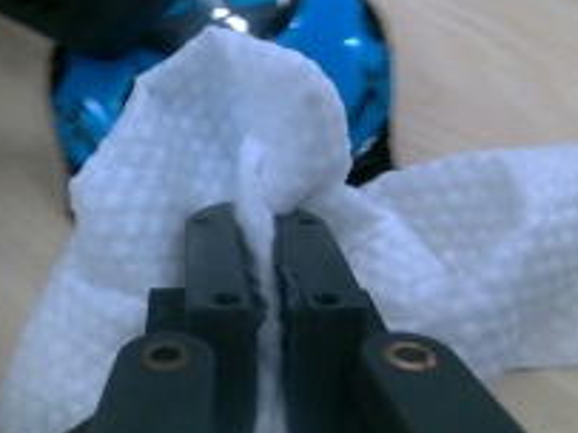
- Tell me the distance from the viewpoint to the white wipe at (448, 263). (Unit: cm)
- 9.4cm
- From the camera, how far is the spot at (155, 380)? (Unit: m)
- 0.060m
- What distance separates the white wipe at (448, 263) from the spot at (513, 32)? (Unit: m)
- 0.088m
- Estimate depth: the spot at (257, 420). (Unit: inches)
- 3.1in
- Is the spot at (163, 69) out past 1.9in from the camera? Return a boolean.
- True
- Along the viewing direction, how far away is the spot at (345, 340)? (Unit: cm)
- 7.1cm
